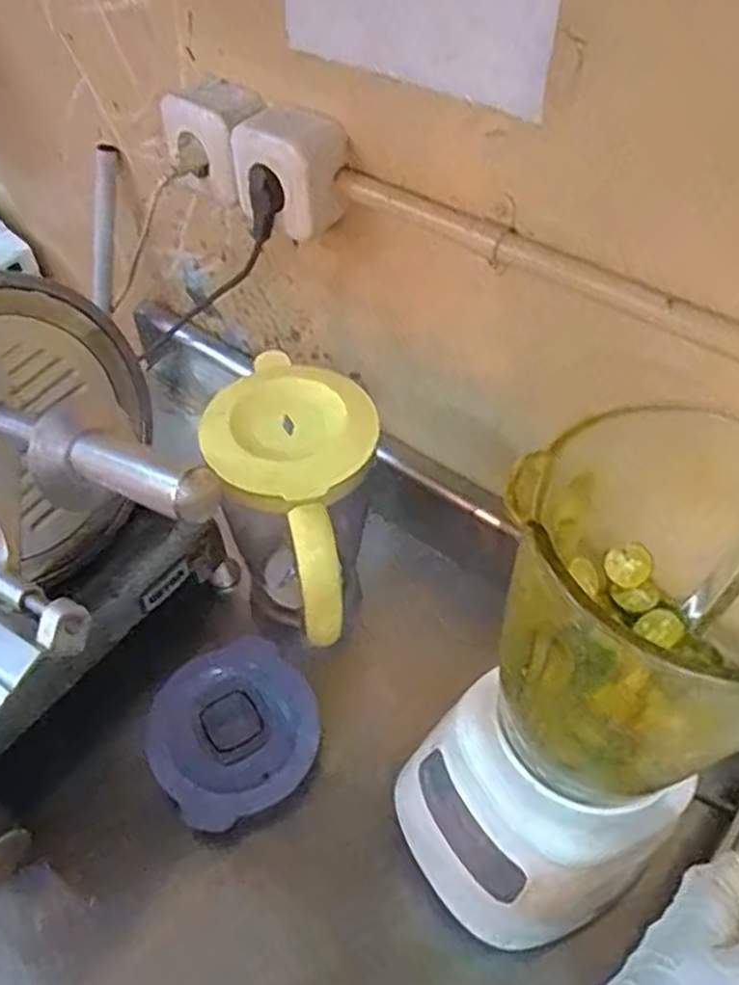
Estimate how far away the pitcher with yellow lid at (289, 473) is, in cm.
64.3
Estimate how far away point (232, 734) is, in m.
0.64
